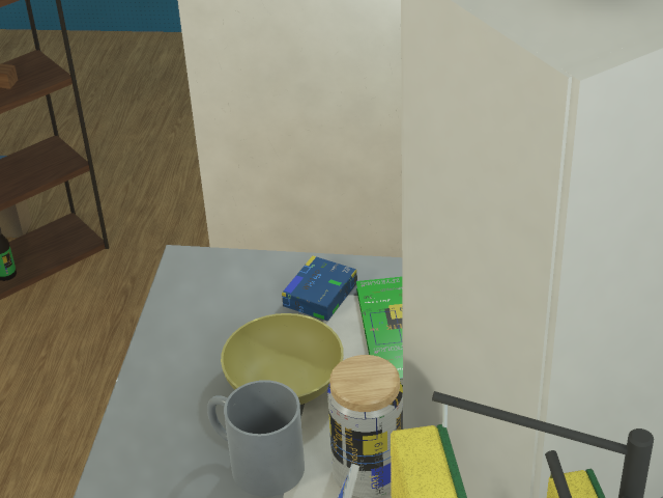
Which is further off, the mug at [262, 453] or the box at [319, 287]?
A) the box B) the mug
A)
What's the camera depth reading for pixel [381, 350]?
A) 2.6 feet B) 1.9 feet C) 3.7 feet D) 5.1 feet
D)
What depth would a depth sensor at the camera report for the jar at [364, 421]?
A) 8.1 feet B) 4.3 feet C) 1.2 feet D) 2.3 feet
B)
What is the range offset of pixel [320, 206] behind the bowl at [283, 354]?
A) 0.7 feet B) 1.4 feet
B)
